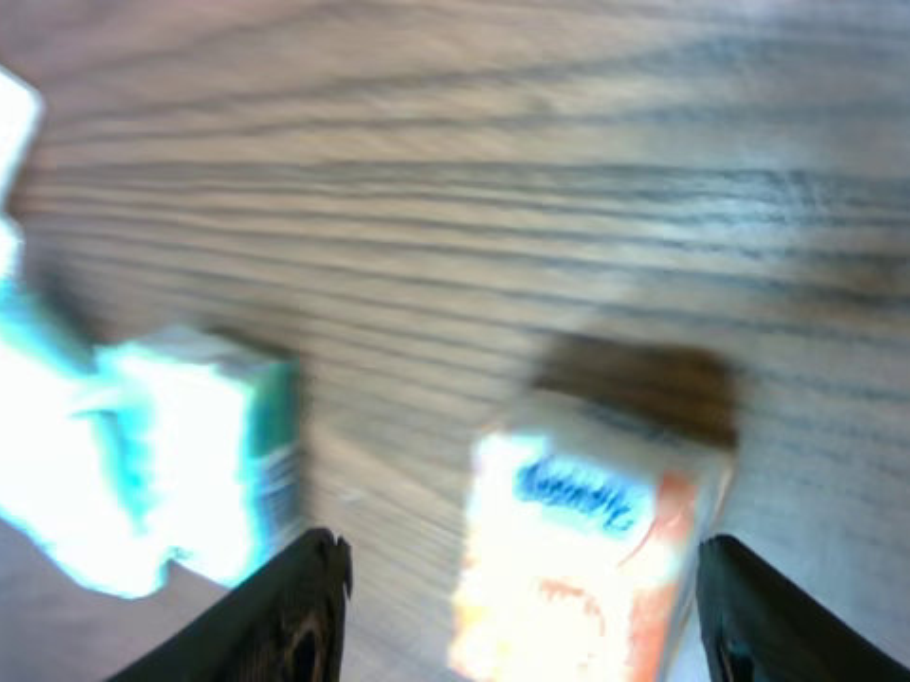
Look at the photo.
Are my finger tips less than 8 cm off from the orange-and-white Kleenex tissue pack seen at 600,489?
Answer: yes
